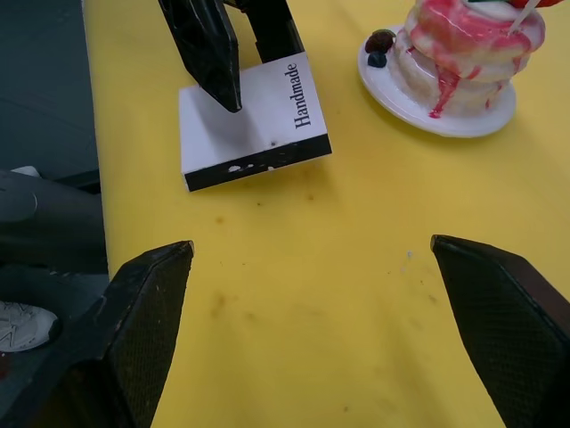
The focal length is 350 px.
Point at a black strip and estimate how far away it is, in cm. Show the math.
Location: (313, 147)
Edge pixels: (187, 182), (328, 143)
Apparent size = √((328 - 187)² + (182 - 143)²) = 146 px
Actual size ≈ 8.2 cm
Distance = focal length × actual size / apparent size = 350 × 8.2 / 146 = 19.7 cm
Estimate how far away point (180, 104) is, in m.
0.211
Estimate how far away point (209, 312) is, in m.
0.169
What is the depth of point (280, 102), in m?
0.197
